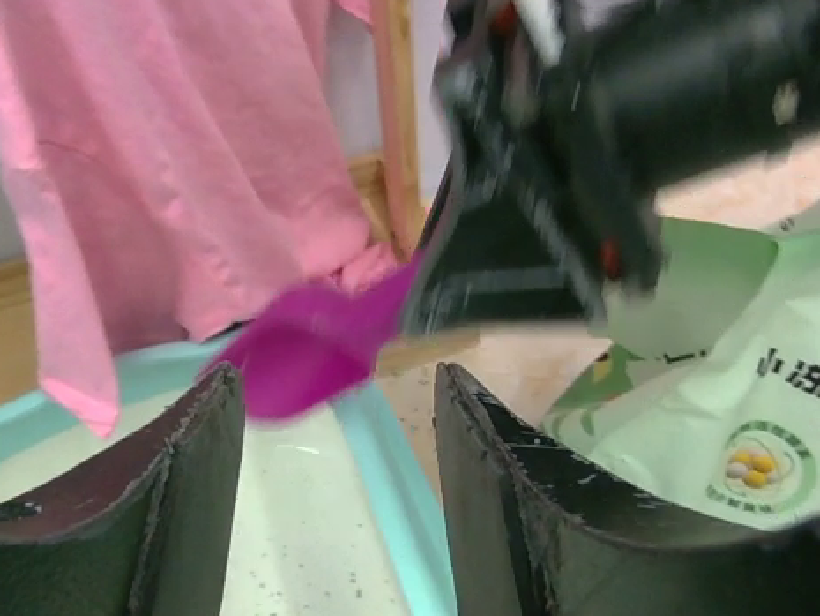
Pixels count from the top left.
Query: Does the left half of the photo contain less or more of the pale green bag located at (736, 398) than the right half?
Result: less
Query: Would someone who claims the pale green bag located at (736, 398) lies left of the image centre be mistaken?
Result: yes
